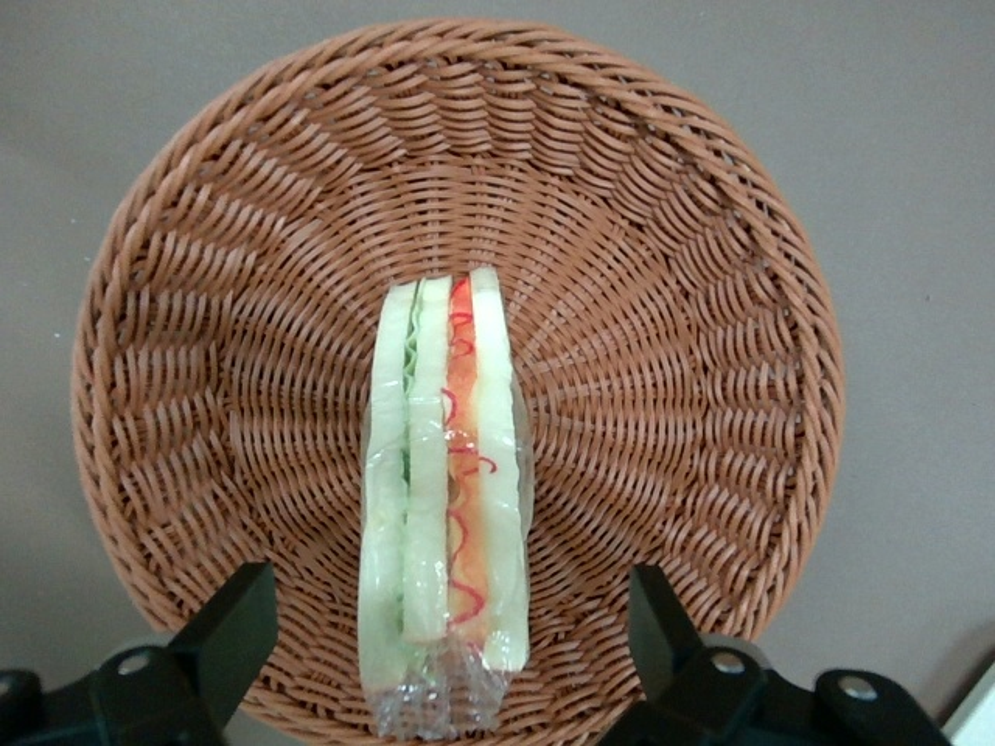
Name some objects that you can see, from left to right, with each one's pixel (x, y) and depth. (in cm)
wrapped sandwich: [443, 599]; 16.9 cm
brown wicker basket: [672, 324]; 26.2 cm

